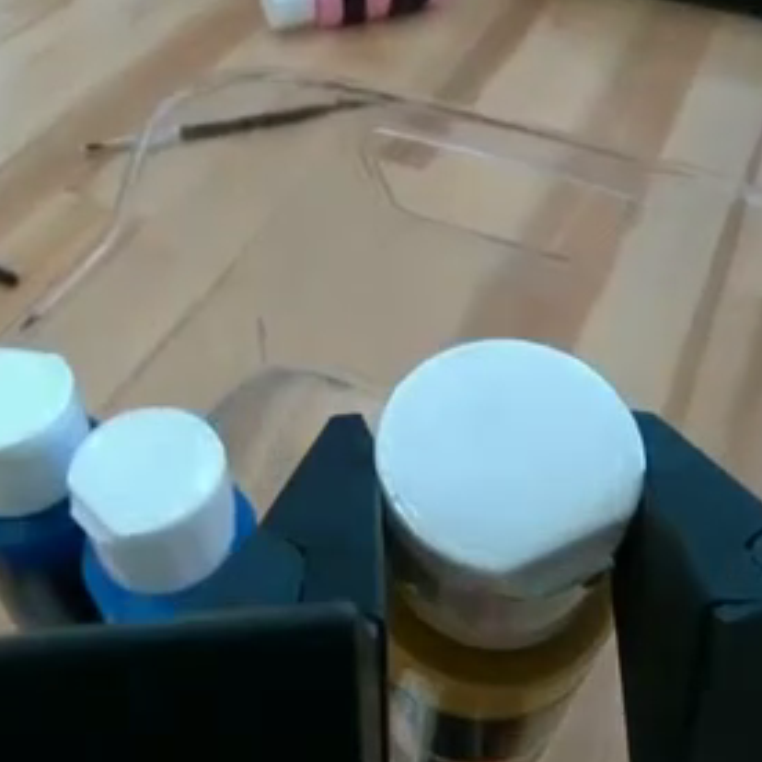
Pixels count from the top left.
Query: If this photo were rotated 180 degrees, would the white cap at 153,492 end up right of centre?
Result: yes
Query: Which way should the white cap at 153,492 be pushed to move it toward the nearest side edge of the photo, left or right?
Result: left
